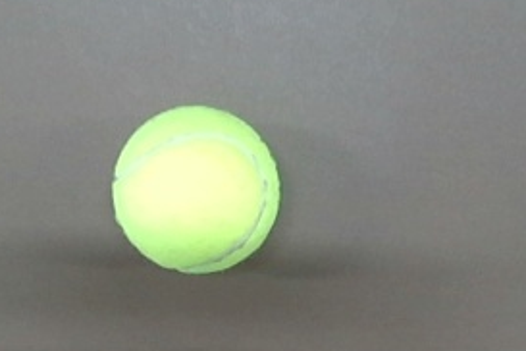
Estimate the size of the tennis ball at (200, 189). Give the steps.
Real span ≈ 6.4 cm
Edge pixels: (112, 189), (278, 189)
Span in pixels = 278 - 112 = 166 px
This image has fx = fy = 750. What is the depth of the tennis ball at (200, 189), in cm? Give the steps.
Distance from the camera = focal length × real span / span in pixels = 750 × 6.4 / 166 = 28.9 cm
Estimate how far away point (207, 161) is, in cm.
27.8
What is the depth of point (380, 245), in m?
0.333
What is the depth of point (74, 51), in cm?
32.8
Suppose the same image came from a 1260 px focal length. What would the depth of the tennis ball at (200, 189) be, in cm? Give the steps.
Distance from the camera = focal length × real span / span in pixels = 1260 × 6.4 / 166 = 48.6 cm
